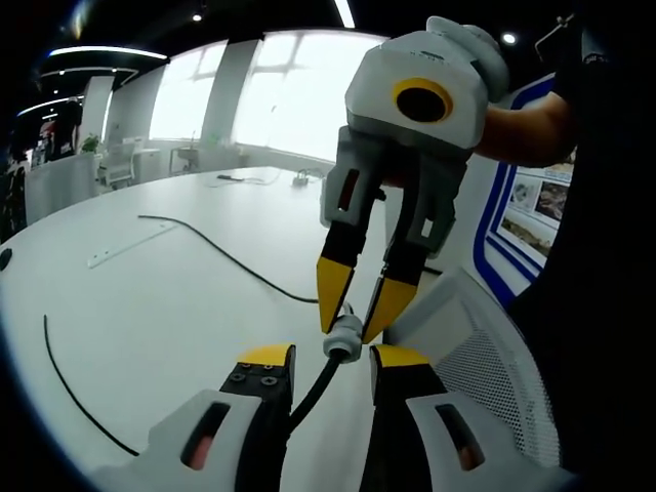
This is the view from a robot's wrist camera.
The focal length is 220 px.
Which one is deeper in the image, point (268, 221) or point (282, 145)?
point (282, 145)

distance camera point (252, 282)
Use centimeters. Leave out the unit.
39

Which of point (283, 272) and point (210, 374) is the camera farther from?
point (283, 272)

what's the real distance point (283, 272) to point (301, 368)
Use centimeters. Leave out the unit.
24

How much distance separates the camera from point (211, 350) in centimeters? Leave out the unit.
23

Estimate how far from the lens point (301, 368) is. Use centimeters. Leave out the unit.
26

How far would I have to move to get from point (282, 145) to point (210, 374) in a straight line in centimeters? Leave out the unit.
289

